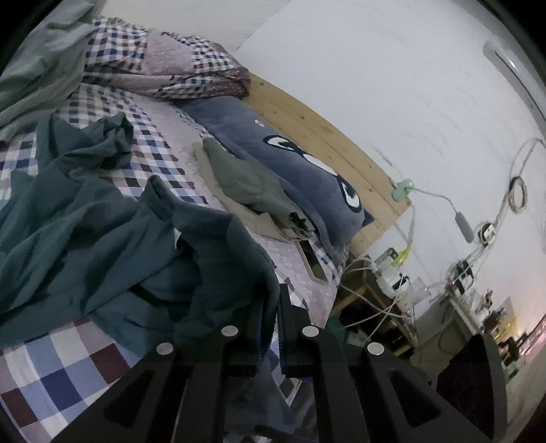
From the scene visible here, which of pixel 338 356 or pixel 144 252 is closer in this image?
pixel 338 356

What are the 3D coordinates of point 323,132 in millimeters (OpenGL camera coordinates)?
(267, 510, -914)

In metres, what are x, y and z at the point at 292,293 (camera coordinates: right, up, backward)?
(0.040, -0.094, -0.336)

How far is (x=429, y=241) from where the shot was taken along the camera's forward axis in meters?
0.839

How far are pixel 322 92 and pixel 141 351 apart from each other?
1220 millimetres

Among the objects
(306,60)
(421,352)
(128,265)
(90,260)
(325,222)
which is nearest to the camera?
(90,260)

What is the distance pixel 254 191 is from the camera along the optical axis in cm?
41.7

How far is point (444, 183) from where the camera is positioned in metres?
0.749

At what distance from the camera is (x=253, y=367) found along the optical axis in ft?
0.216

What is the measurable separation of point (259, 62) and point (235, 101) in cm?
44.5

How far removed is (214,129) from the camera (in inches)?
31.04

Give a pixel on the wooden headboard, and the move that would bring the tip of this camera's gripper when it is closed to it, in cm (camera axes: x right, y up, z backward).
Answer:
(320, 136), offset (25.5, 52.5, -78.9)

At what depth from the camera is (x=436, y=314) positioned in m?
0.816

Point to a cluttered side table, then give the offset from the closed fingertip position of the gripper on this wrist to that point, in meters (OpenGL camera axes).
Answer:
(385, 283), offset (0.455, -0.146, -0.582)

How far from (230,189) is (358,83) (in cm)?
97.6

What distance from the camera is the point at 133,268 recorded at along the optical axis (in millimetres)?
134

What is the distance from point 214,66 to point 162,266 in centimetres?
95.6

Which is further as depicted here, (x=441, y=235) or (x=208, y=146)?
(x=441, y=235)

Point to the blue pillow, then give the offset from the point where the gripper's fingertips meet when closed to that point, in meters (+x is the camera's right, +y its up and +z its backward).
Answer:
(300,170), offset (0.108, 0.257, -0.542)

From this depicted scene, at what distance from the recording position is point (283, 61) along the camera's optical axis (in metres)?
0.940

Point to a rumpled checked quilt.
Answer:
(170, 64)

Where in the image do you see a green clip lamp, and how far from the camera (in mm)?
(404,189), 787 mm
